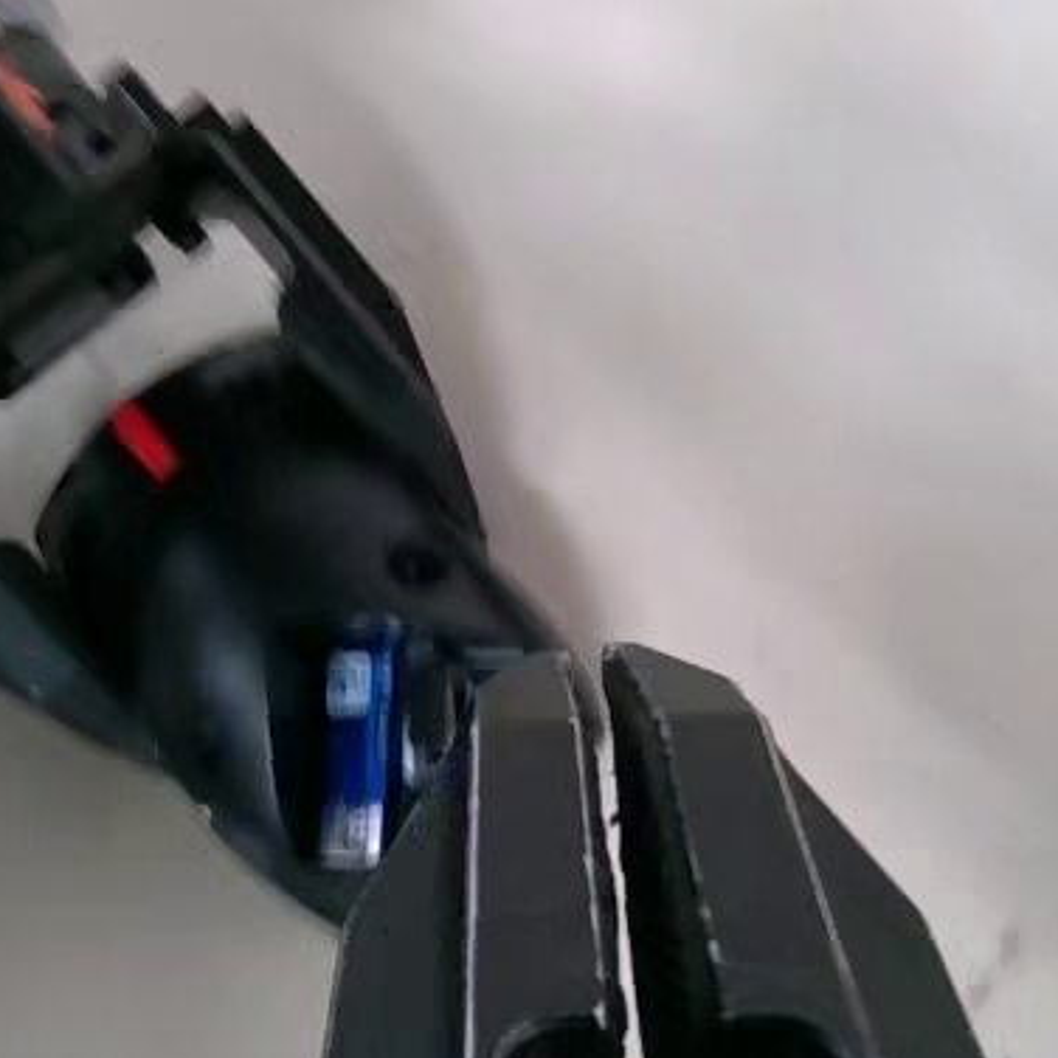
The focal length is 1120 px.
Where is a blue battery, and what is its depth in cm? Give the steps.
Position in the image: (361, 668)
Endpoints: (358, 871), (367, 632)
Size in the image = √((367 - 358)² + (871 - 632)²) = 239 px
Physical size ≈ 3.6 cm
Depth = focal length × physical size / size in the image = 1120 × 3.6 / 239 = 16.9 cm
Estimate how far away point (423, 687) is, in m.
0.168
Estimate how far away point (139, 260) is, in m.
0.196
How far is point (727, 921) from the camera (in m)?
0.063
